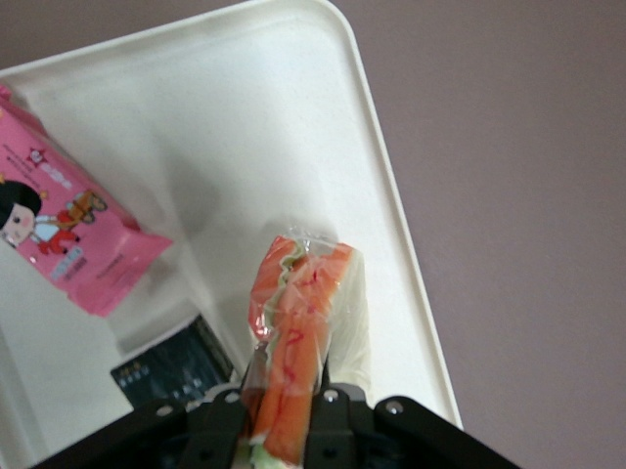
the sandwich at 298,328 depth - 5.6 inches.
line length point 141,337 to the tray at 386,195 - 6.8 inches.
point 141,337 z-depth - 8.9 inches.
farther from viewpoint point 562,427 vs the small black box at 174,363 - Point 562,427.
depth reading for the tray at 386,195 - 9.0 inches.
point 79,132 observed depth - 8.5 inches.
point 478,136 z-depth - 9.1 inches.
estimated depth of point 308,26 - 8.6 inches.
